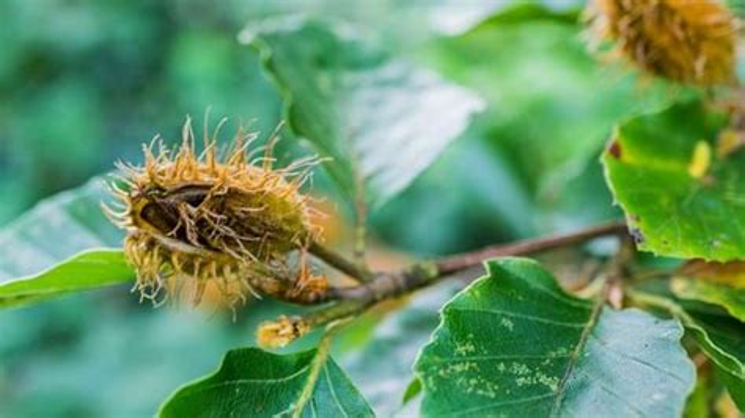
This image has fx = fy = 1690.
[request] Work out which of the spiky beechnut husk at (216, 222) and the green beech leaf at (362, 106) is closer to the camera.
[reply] The spiky beechnut husk.
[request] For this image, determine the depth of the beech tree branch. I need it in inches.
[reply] 8.4 inches.
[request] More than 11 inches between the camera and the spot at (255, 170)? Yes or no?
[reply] No.
